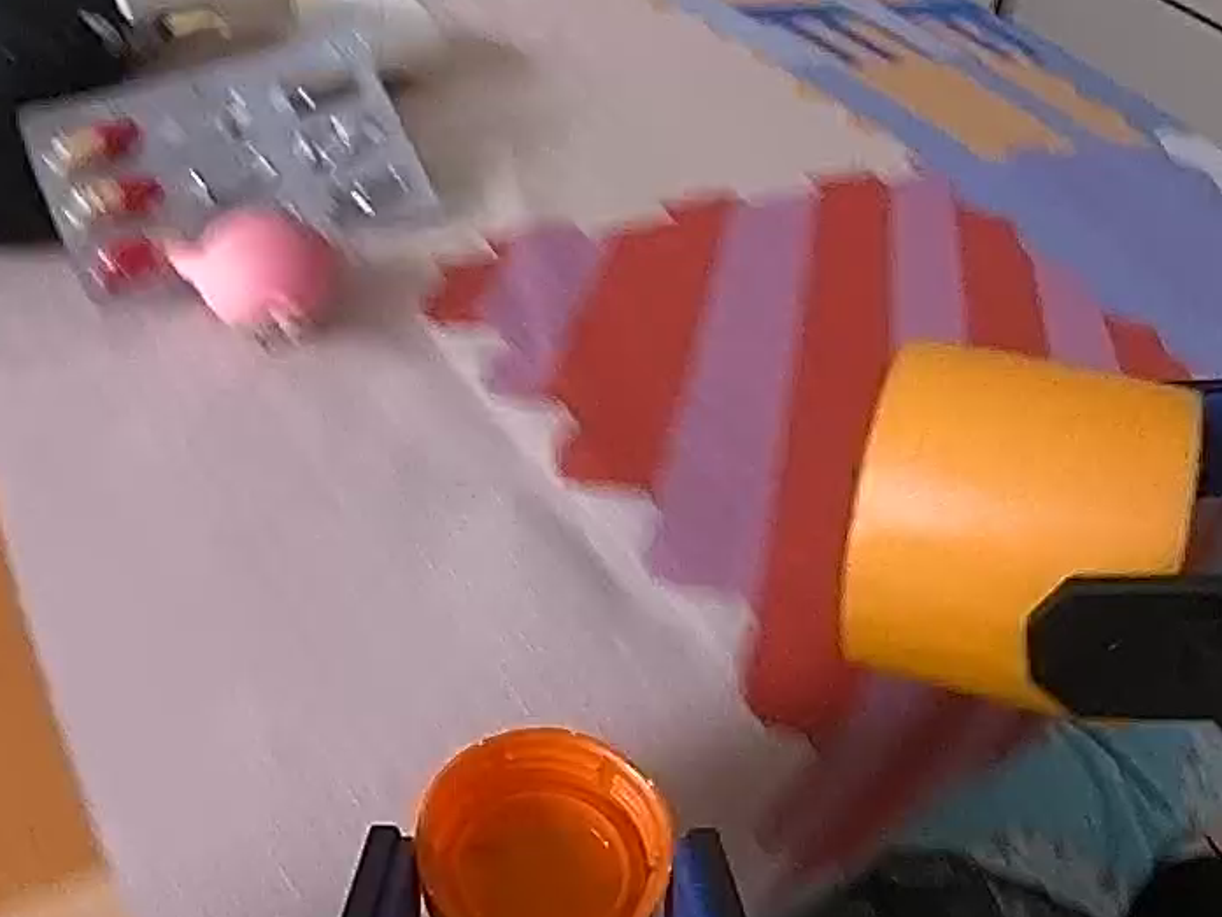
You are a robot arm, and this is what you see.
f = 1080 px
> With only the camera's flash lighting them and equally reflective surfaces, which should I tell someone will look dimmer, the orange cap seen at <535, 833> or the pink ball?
The pink ball
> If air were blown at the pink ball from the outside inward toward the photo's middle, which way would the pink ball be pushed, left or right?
Right
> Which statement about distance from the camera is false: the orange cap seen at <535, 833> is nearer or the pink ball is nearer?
The pink ball is nearer
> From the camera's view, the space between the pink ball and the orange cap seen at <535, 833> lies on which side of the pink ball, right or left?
Right
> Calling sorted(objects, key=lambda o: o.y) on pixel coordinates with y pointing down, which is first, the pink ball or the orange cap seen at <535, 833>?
The pink ball
